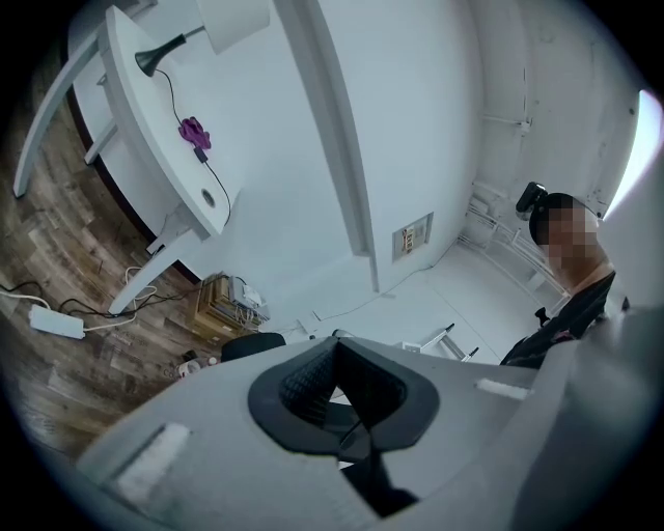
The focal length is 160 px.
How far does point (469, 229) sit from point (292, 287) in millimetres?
2447

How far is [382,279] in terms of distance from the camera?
1.688 m

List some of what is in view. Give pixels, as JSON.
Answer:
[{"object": "lamp", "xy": [233, 19]}]

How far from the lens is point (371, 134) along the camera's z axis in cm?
73.9

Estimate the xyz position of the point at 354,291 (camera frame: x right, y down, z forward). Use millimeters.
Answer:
(235, 352, 1800)

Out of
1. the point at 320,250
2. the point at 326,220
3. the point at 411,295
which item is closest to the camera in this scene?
the point at 326,220

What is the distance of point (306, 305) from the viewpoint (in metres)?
1.569

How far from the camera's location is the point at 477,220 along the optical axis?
1608 mm

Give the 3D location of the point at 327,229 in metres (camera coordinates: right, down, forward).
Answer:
(-0.052, -0.246, 1.185)

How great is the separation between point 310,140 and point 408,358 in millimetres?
1027

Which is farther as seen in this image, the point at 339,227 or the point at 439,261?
the point at 439,261

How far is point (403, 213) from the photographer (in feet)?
4.011

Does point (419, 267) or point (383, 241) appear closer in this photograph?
point (383, 241)

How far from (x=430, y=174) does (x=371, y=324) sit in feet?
5.263

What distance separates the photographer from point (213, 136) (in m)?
0.542

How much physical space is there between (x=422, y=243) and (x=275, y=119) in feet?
5.849

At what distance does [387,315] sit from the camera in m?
1.726

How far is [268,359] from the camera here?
0.243 feet
